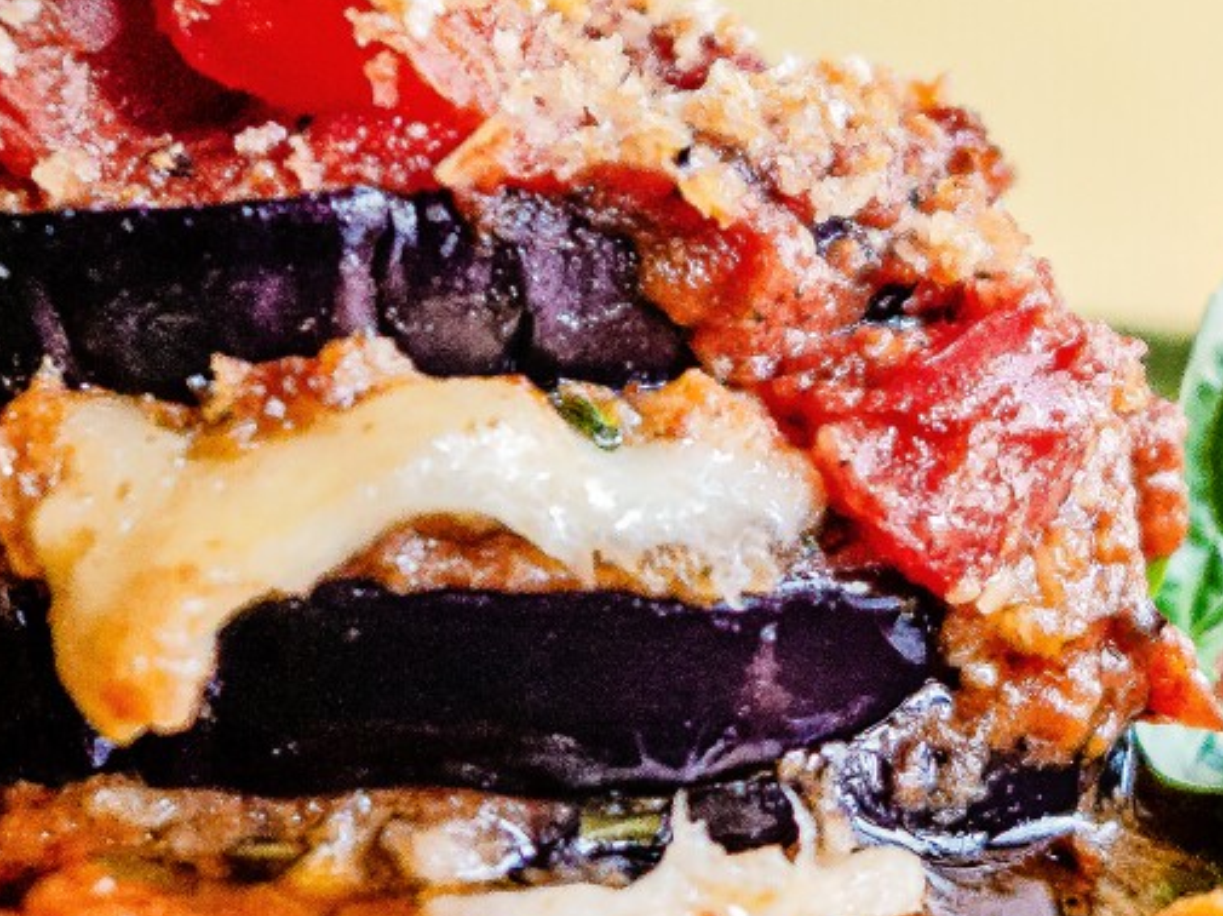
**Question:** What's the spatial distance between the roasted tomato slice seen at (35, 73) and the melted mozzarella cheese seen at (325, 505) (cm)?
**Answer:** 3.2 cm

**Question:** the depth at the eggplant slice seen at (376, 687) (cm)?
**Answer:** 18.8 cm

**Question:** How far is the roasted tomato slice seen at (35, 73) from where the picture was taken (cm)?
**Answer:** 18.5 cm

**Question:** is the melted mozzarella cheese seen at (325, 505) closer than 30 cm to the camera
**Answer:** Yes

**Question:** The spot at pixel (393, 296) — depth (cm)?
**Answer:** 18.7 cm

